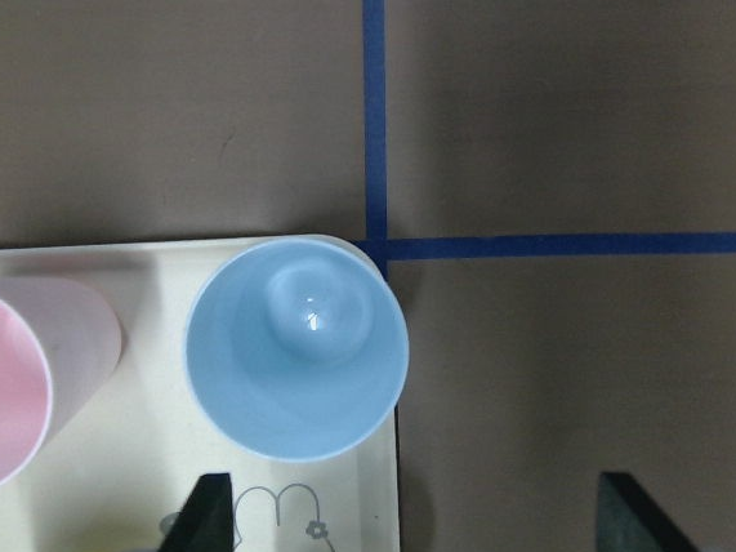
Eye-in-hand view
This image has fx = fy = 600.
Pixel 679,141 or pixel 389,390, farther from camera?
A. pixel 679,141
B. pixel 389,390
A. pixel 679,141
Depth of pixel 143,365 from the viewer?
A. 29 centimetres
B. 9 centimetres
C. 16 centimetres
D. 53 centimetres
A. 29 centimetres
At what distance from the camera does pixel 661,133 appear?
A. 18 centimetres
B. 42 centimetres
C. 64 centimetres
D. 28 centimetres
D. 28 centimetres
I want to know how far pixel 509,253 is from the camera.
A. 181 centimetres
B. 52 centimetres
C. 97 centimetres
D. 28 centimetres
D. 28 centimetres
